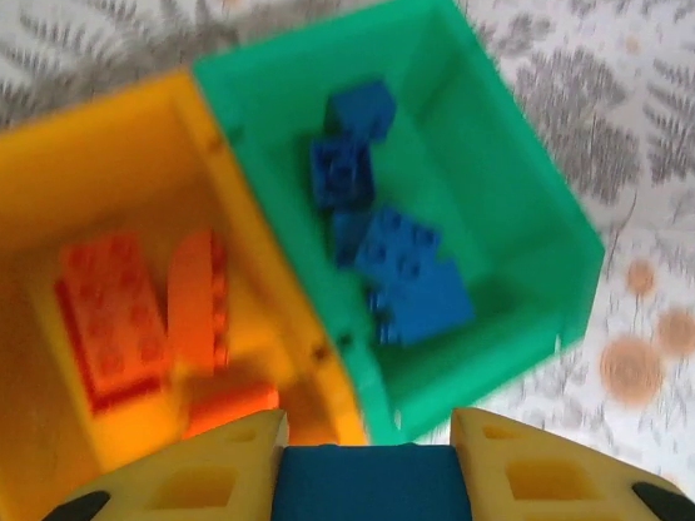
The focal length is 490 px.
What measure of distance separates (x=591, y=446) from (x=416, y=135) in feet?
0.650

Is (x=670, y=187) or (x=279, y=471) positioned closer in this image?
(x=279, y=471)

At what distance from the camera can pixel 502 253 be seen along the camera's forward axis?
0.849 ft

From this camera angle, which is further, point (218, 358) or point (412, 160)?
point (412, 160)

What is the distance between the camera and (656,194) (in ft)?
0.985

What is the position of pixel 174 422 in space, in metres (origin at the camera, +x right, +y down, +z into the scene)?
(-0.082, 0.077, 0.232)

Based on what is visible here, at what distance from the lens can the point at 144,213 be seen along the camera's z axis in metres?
0.249

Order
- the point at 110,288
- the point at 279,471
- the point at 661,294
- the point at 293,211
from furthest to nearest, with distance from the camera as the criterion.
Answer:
the point at 661,294 > the point at 110,288 > the point at 293,211 > the point at 279,471

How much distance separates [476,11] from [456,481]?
0.312m

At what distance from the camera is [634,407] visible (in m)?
0.269

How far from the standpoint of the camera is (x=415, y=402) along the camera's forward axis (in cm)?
20.6

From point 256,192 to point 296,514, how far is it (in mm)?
133

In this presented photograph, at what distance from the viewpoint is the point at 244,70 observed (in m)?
0.193

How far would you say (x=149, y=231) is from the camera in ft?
0.813

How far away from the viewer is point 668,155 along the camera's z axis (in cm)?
30.8

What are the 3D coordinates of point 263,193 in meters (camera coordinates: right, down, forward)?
(-0.031, -0.025, 0.184)

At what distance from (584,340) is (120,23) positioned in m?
0.318

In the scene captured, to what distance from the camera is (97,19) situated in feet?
0.896

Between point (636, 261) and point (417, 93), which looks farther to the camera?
point (636, 261)

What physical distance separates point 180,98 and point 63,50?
5.19 inches

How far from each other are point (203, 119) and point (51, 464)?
139 mm

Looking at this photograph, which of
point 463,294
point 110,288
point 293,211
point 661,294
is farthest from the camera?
point 661,294

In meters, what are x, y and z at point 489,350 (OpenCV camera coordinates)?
(0.064, 0.041, 0.221)
